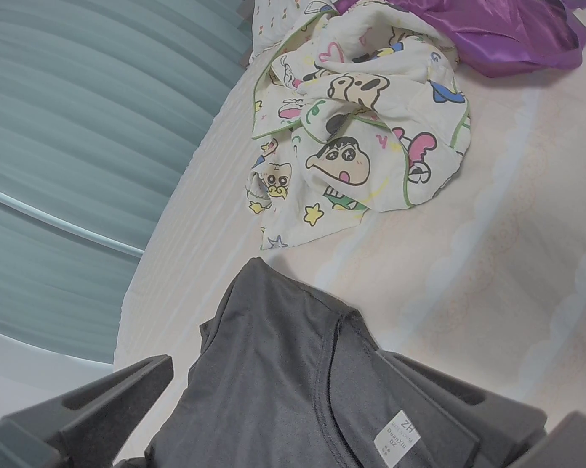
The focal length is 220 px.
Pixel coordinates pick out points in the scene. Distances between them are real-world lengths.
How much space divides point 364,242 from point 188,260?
40.2 centimetres

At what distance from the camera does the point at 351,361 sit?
0.138 m

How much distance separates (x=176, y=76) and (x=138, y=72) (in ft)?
0.721

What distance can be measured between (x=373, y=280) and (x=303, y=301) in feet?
0.191

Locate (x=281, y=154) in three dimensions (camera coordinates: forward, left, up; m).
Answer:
(0.218, 0.010, 0.081)

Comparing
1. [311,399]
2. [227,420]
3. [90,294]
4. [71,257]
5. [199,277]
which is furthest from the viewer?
[90,294]

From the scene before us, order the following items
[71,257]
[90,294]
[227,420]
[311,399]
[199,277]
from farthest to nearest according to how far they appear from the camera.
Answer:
[90,294] → [71,257] → [199,277] → [227,420] → [311,399]

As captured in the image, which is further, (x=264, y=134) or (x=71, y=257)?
(x=71, y=257)

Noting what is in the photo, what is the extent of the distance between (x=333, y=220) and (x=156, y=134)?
53.85 inches

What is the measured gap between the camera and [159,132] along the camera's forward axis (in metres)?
1.100

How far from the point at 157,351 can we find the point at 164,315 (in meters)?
0.087

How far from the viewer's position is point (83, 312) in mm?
1281

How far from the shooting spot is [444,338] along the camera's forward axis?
0.109 metres

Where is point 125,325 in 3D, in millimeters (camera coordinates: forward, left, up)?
(842, 835, -456)

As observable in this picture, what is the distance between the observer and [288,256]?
0.228 meters

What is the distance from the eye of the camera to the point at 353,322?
14.7cm

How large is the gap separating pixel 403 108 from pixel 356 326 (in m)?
0.148

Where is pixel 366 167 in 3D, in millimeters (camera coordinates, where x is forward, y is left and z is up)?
(157, -55, 49)

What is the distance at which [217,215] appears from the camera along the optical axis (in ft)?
1.374

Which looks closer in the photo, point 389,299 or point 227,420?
point 389,299

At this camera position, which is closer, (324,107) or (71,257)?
(324,107)

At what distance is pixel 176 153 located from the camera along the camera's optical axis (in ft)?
3.965

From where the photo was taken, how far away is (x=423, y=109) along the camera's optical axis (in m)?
0.122
